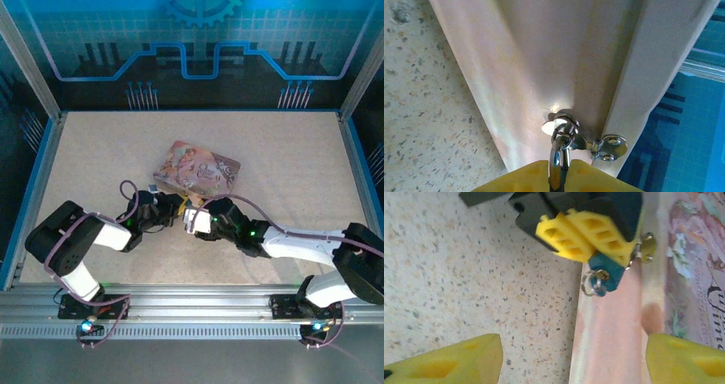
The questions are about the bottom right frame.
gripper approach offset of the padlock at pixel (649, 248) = 0.079 metres
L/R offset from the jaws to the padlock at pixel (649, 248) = 0.052 metres right
